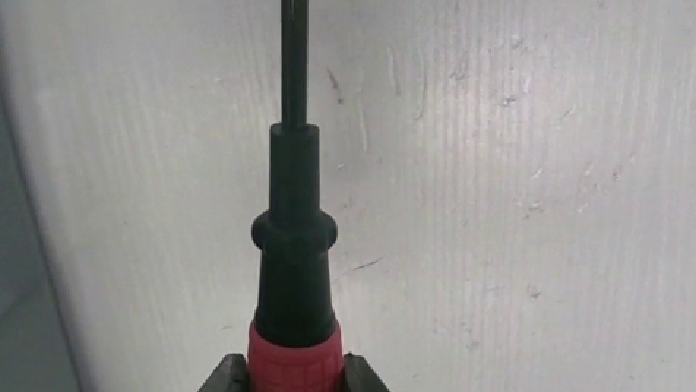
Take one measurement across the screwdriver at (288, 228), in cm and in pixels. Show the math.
Real size ≈ 1.7 cm
Endpoints: (252, 228), (335, 228)
Size in pixels = 335 − 252 = 83 px
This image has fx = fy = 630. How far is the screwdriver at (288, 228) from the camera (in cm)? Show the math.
Depth = focal length × real size ÷ size in pixels = 630 × 1.7 ÷ 83 = 12.9 cm
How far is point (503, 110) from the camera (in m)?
0.220
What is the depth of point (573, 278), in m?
0.244
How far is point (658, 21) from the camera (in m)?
0.205
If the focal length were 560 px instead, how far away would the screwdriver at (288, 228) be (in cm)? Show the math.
Depth = focal length × real size ÷ size in pixels = 560 × 1.7 ÷ 83 = 11.5 cm
